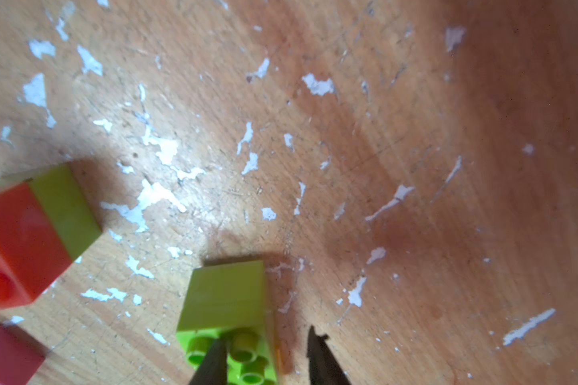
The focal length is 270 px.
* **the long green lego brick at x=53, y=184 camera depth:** 97 millimetres
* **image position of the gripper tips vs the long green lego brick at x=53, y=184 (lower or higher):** lower
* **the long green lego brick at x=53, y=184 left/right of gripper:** left
